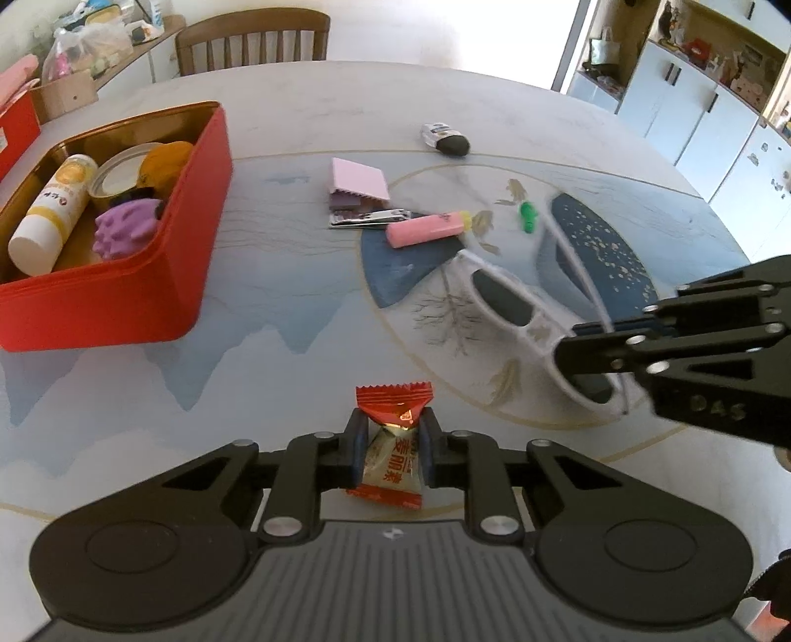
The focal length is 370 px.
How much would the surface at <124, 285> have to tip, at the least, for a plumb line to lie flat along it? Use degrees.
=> about 0 degrees
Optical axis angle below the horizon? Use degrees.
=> about 55 degrees
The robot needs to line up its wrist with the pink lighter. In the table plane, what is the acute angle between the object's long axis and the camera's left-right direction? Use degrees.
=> about 23 degrees
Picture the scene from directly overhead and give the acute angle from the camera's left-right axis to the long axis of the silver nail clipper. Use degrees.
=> about 4 degrees
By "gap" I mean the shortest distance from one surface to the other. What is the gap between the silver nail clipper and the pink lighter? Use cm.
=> about 1.0cm
